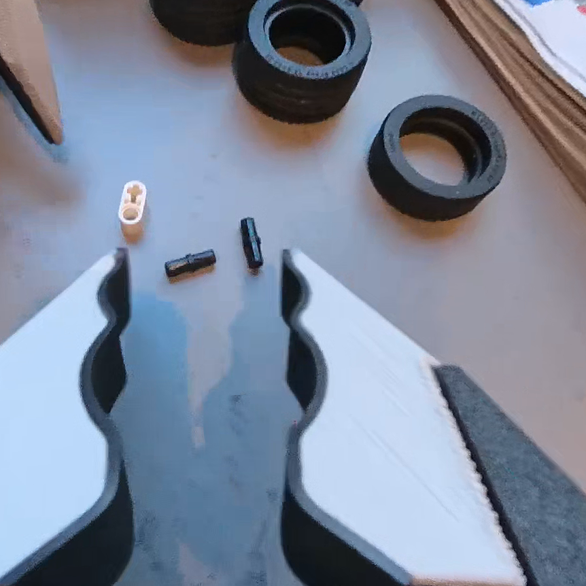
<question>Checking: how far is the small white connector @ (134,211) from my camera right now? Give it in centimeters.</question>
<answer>The small white connector @ (134,211) sits about 16.9 centimeters away.</answer>
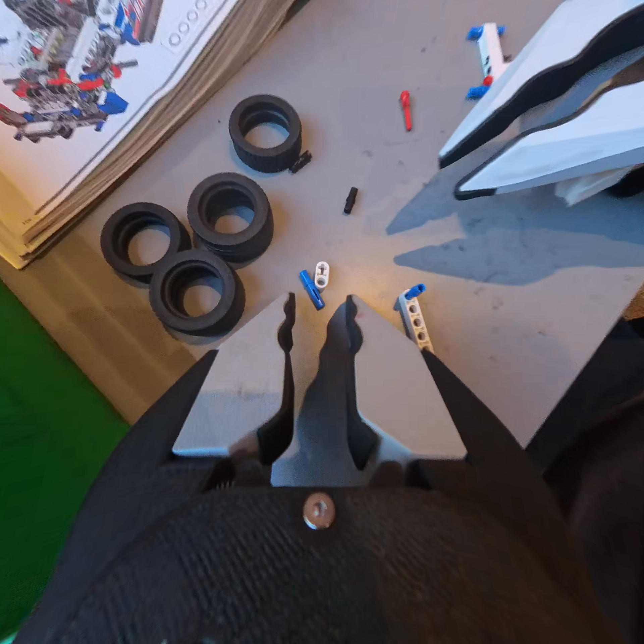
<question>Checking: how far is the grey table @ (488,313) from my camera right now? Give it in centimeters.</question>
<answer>The grey table @ (488,313) sits about 16.4 centimeters away.</answer>
